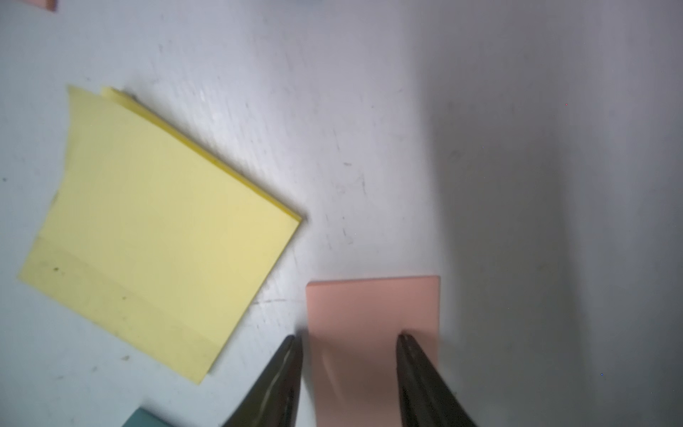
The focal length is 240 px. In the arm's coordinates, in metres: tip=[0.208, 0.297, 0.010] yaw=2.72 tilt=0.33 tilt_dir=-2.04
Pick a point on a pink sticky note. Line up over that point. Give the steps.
Pink sticky note: pixel (361, 313)
Spot straight below the gripper: (345, 343)
Gap right in the picture: about 0.006 m
Gap up in the picture: about 0.013 m
Picture right, in the arm's axes = (cos(yaw), sin(yaw)) = (cos(2.72), sin(2.72)) = (-0.912, 0.409)
Picture up, in the arm's axes = (-sin(yaw), cos(yaw)) = (-0.409, -0.912)
Move = gap right * picture right + gap up * picture up = 0.006 * (-0.912, 0.409) + 0.013 * (-0.409, -0.912) = (-0.011, -0.009) m
Goal = tip + move = (0.208, 0.297) + (-0.011, -0.009) = (0.197, 0.288) m
Distance to move = sqrt((-0.011)^2 + (-0.009)^2) = 0.014 m
Already lined up (within 0.02 m)? 0.014 < 0.02, so yes
